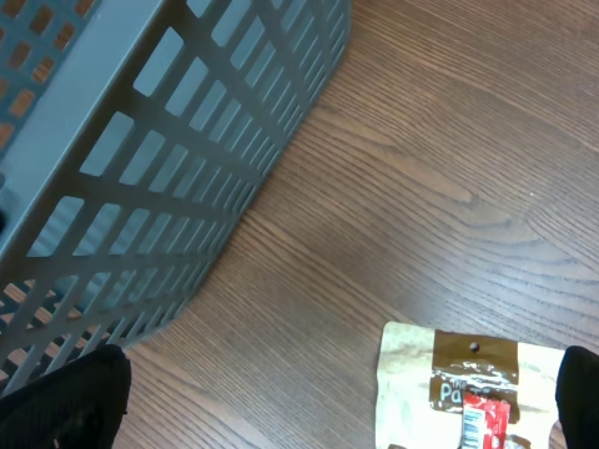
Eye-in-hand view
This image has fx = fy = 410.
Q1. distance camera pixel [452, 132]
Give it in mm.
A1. Roughly 362 millimeters.

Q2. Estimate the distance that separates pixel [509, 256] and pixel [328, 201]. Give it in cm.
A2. Roughly 16.9 centimeters.

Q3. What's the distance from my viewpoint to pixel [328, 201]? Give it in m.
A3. Roughly 0.380 meters.

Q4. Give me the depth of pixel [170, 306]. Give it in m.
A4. Roughly 0.330 meters.

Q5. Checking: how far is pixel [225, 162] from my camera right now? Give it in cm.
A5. Roughly 26.6 centimeters.

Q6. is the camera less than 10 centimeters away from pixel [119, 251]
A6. No.

